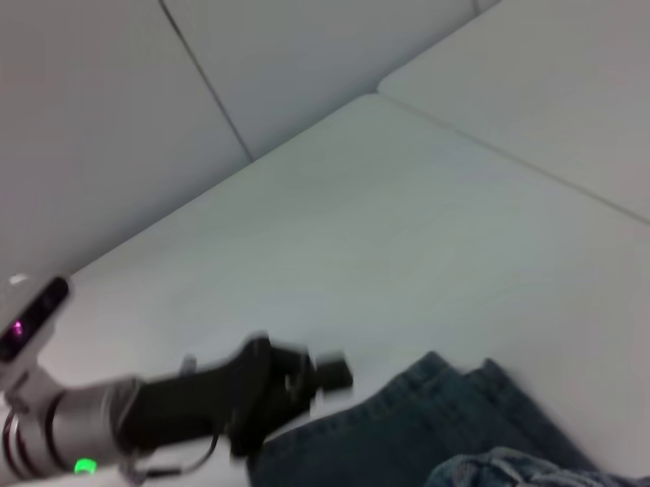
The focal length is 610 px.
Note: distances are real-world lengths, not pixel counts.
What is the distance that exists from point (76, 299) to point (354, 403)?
42.8cm

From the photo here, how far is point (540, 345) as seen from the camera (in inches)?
17.91

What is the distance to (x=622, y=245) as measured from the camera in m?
0.493

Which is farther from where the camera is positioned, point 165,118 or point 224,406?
point 165,118

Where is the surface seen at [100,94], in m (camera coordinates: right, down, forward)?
(-0.268, -0.174, 0.719)

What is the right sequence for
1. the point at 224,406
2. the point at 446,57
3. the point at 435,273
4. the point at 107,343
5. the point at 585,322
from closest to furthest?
the point at 224,406
the point at 585,322
the point at 435,273
the point at 107,343
the point at 446,57

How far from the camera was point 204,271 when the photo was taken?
69.2 centimetres

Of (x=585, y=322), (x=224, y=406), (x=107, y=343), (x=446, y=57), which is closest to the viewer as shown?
(x=224, y=406)

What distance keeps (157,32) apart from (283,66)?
0.545 ft

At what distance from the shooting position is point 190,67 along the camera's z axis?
75.2cm

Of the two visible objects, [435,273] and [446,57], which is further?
[446,57]

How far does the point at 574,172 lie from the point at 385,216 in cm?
18.5

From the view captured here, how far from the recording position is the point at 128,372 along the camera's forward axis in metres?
0.614

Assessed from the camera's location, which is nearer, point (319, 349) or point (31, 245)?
point (319, 349)

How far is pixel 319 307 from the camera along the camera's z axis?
0.575m

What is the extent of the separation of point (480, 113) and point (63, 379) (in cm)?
54.1

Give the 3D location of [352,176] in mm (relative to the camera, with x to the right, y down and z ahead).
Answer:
(25, -81, 720)

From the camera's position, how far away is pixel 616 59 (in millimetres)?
684

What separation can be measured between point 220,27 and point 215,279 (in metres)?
0.308

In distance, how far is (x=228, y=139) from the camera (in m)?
0.823

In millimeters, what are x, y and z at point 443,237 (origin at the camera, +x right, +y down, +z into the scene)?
(106, -7, 580)

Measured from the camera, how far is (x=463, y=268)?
54.1 cm

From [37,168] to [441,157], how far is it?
18.45 inches
